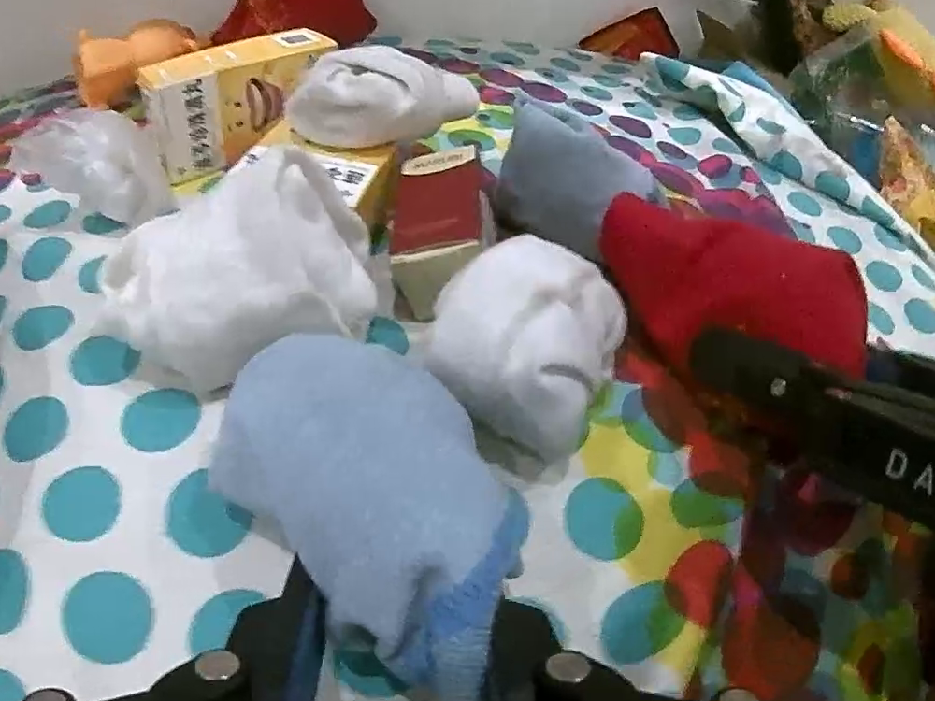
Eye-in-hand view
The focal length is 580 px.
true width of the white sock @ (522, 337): 4.9cm
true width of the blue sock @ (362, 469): 4.0cm
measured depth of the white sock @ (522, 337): 13.2cm
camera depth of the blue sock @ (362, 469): 10.3cm
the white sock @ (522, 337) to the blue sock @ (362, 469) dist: 5.4cm
